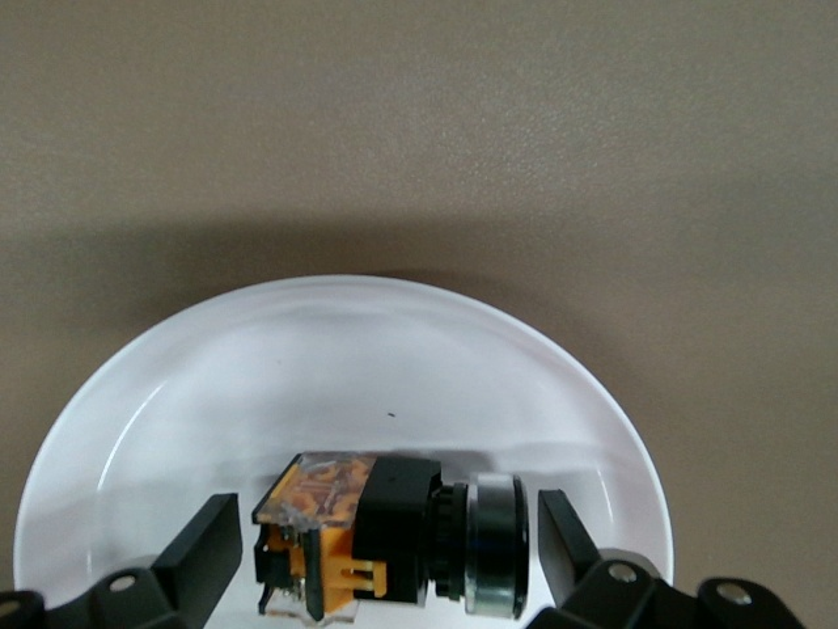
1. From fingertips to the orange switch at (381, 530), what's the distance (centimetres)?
4.4 cm
